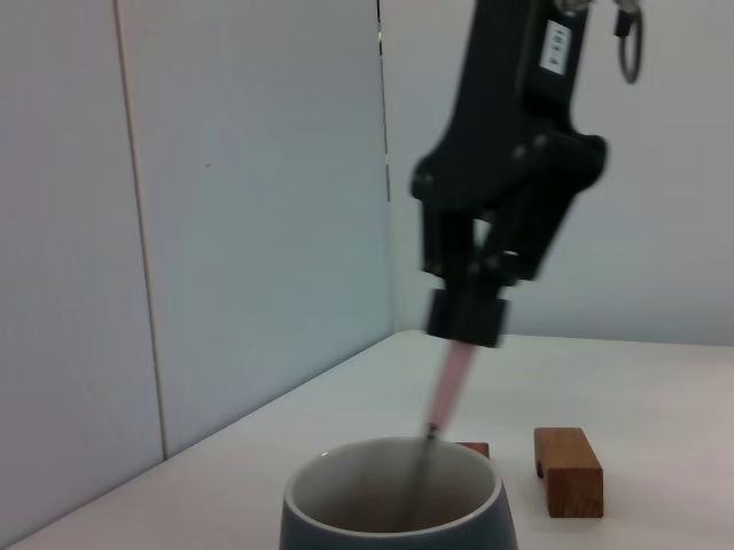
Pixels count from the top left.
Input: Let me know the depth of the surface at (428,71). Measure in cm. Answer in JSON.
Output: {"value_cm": 76.4}
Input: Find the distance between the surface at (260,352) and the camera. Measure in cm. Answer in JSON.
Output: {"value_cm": 58.7}
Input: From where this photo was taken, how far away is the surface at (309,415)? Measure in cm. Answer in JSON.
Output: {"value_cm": 56.7}
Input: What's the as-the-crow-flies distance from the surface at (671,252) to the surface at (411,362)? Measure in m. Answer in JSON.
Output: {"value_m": 0.282}
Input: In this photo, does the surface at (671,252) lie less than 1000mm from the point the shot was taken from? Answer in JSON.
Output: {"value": true}
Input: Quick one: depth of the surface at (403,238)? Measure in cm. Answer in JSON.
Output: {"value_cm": 81.3}
